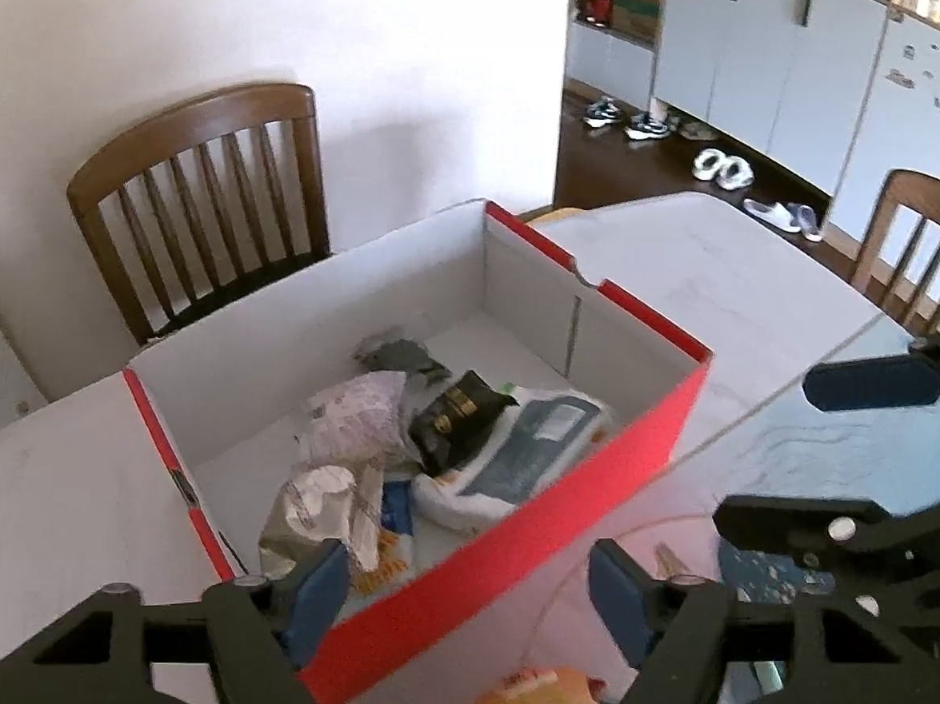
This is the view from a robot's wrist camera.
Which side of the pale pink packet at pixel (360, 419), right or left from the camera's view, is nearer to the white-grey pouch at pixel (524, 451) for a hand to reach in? right
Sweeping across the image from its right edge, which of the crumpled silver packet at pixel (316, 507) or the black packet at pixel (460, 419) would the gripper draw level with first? the black packet
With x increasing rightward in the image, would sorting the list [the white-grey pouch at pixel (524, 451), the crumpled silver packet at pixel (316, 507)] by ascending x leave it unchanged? no
